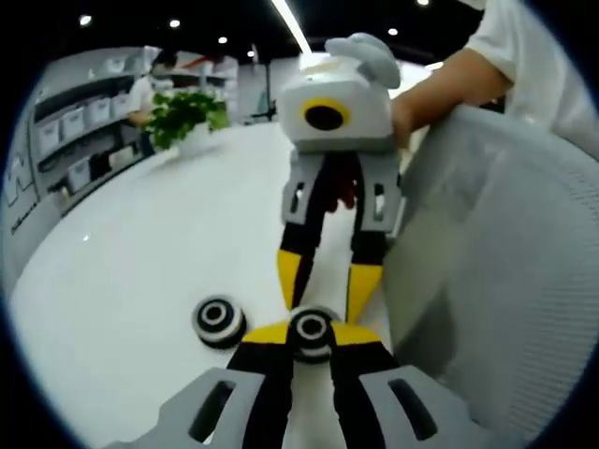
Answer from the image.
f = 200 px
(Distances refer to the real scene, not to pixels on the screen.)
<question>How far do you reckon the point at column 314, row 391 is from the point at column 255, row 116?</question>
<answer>79.8 in</answer>
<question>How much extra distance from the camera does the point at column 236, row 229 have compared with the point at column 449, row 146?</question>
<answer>3.4 in</answer>
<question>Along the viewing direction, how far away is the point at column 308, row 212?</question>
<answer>6.0 in</answer>
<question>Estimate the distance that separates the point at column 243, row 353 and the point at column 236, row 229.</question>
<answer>7.8 in</answer>
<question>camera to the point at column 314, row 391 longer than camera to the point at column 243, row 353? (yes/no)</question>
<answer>yes</answer>
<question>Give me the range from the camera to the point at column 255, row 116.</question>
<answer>65.2 in</answer>
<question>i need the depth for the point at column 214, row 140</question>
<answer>38.7 in</answer>
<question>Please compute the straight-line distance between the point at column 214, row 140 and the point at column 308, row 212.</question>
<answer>43.7 in</answer>
